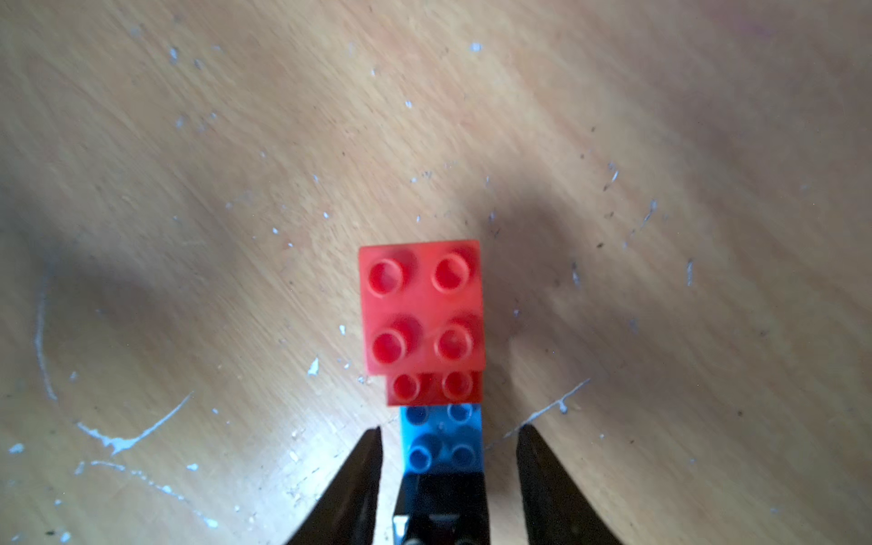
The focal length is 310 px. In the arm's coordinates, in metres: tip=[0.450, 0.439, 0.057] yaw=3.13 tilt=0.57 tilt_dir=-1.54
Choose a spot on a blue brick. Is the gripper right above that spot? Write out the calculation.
Blue brick: pixel (443, 447)
Spot straight below the gripper: (441, 444)
Gap right in the picture: about 0.001 m
Gap up in the picture: about -0.001 m
Picture right, in the arm's axes = (cos(yaw), sin(yaw)) = (cos(3.13), sin(3.13)) = (-1.000, 0.012)
Picture up, in the arm's axes = (-sin(yaw), cos(yaw)) = (-0.012, -1.000)
Move = gap right * picture right + gap up * picture up = 0.001 * (-1.000, 0.012) + (-0.001) * (-0.012, -1.000) = (-0.001, 0.001) m
Goal = tip + move = (0.450, 0.439) + (-0.001, 0.001) = (0.449, 0.440) m
Length of the move = sqrt((-0.001)^2 + 0.001^2) = 0.001 m
Lined up (within 0.02 m)? 0.001 < 0.02, so yes
